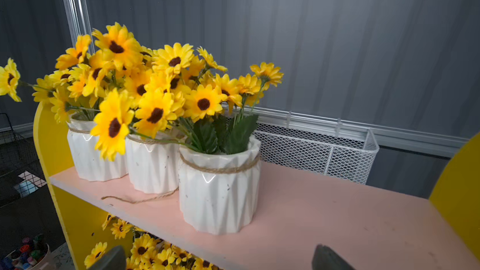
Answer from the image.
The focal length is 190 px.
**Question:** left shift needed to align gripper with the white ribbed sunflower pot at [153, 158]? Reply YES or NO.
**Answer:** YES.

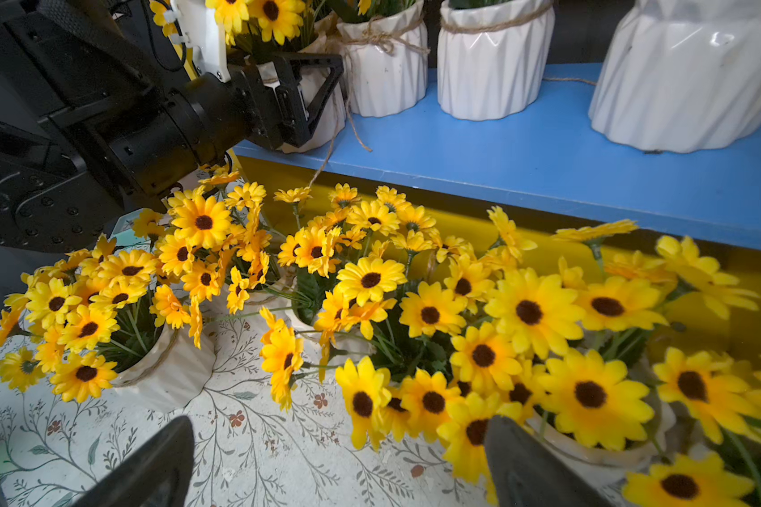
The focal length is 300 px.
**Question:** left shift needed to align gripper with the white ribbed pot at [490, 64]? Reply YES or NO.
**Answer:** NO.

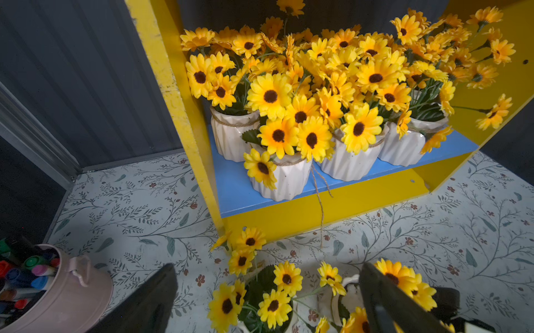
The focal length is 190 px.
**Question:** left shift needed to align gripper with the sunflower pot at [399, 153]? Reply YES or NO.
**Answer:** NO.

